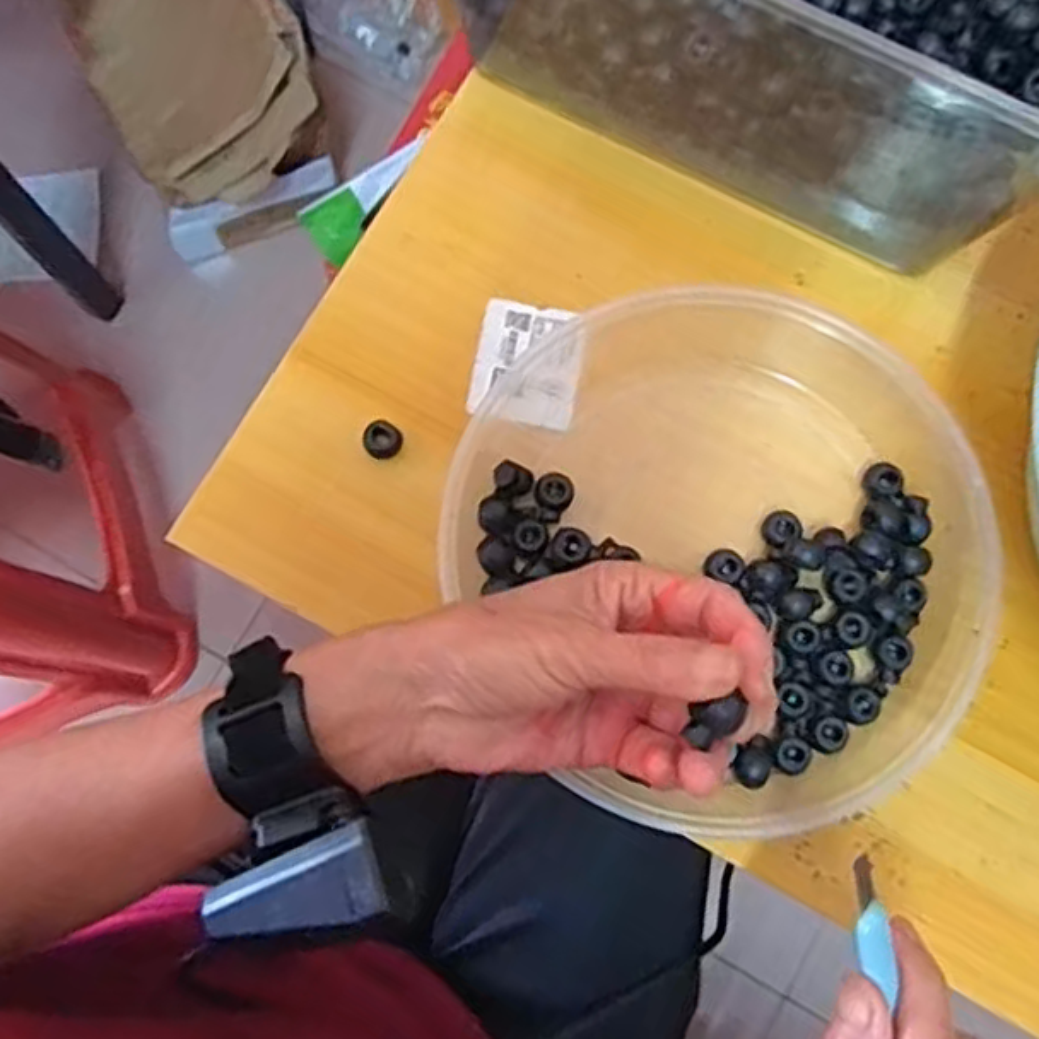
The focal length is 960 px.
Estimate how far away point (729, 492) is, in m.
0.397
